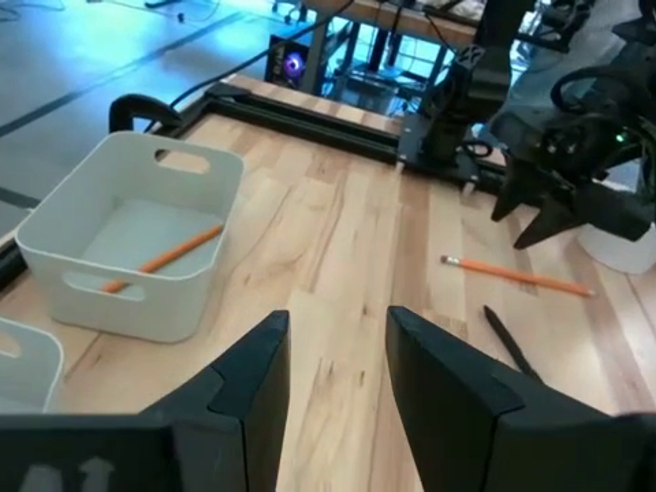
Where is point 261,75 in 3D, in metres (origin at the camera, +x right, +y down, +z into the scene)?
(-0.479, -1.219, 3.152)

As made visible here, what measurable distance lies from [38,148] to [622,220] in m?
2.217

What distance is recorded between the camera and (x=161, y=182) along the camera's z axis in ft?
1.531

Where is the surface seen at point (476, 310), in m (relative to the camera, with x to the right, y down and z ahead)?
(0.153, 0.068, 0.470)

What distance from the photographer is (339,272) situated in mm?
468

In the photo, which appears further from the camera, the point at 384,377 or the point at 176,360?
the point at 384,377

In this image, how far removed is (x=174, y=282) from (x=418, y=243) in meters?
0.327

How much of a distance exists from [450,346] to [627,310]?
559mm

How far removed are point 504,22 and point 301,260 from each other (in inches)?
15.48

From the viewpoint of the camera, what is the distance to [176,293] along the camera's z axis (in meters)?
0.307

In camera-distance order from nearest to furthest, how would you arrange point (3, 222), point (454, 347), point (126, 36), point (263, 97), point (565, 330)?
1. point (454, 347)
2. point (565, 330)
3. point (263, 97)
4. point (3, 222)
5. point (126, 36)

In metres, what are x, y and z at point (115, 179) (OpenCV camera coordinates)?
(-0.220, -0.068, 0.442)

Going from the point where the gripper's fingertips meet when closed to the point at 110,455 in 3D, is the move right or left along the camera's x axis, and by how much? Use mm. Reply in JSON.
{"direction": "left", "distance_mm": 20}

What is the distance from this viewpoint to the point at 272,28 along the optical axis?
420.8 cm

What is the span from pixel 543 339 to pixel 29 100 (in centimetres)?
265.3

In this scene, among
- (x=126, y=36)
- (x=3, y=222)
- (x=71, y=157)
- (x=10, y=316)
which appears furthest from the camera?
(x=126, y=36)

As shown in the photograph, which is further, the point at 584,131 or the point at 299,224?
the point at 299,224

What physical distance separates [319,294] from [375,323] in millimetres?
60

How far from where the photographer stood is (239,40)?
369.2 centimetres

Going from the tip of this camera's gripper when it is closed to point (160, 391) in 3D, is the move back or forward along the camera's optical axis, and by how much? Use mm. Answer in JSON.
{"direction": "forward", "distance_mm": 207}

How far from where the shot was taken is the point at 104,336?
34.0cm

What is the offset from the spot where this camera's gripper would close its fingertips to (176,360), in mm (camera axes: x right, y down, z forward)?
(-121, 70, 231)

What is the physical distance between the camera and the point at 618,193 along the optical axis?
0.395 m

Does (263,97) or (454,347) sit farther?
(263,97)

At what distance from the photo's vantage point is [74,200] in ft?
1.231

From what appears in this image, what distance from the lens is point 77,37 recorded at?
300.0 centimetres

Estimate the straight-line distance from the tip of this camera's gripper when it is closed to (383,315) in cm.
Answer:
33.2
